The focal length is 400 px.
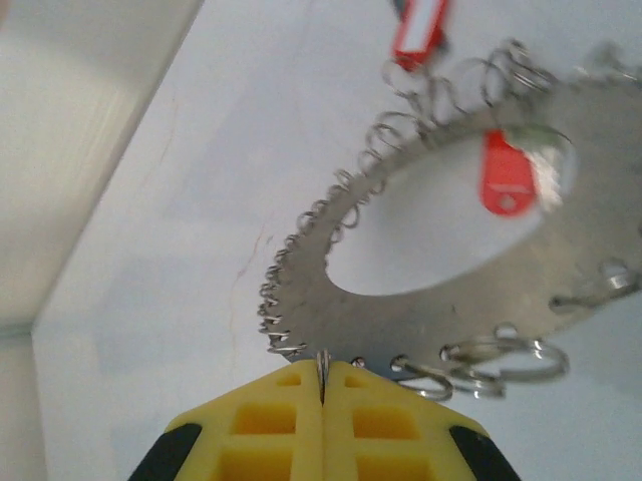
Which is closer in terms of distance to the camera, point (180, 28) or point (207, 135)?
point (207, 135)

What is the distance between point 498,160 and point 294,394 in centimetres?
13.4

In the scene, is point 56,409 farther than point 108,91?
Yes

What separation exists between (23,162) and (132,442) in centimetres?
35.0

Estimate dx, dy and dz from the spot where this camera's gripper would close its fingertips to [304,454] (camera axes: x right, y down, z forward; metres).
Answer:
(-0.003, -0.003, -0.038)

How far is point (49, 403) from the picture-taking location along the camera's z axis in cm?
67.3

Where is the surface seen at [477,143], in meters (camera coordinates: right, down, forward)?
(0.073, -0.044, 0.179)

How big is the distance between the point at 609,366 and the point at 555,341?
0.062 feet

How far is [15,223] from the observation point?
1.794 feet

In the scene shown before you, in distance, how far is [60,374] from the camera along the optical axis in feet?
2.060

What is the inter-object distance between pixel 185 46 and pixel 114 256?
25.8cm

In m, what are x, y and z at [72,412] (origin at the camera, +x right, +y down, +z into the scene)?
(-0.367, 0.257, 0.581)

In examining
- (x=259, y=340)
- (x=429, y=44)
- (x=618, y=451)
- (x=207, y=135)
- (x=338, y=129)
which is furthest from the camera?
(x=207, y=135)

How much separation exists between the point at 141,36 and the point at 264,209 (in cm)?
25.3

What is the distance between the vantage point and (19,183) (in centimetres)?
49.0

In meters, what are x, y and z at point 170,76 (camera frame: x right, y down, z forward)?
(-0.146, -0.161, 0.384)

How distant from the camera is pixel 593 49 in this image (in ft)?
0.491

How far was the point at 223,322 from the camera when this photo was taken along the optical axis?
314 millimetres

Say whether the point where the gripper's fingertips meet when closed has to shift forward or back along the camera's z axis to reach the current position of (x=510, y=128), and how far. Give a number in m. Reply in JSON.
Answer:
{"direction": "forward", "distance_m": 0.051}

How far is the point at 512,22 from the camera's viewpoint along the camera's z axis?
170 millimetres

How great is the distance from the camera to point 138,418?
1.375 feet

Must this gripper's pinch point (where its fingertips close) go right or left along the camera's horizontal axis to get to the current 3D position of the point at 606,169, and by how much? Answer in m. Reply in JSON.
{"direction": "right", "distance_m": 0.088}

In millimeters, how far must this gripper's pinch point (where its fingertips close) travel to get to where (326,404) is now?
25

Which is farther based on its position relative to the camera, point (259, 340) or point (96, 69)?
point (96, 69)

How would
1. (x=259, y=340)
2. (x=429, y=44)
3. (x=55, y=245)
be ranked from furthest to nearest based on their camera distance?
(x=55, y=245)
(x=259, y=340)
(x=429, y=44)

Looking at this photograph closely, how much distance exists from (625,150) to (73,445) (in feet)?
2.371

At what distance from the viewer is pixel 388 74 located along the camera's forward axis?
0.213 m
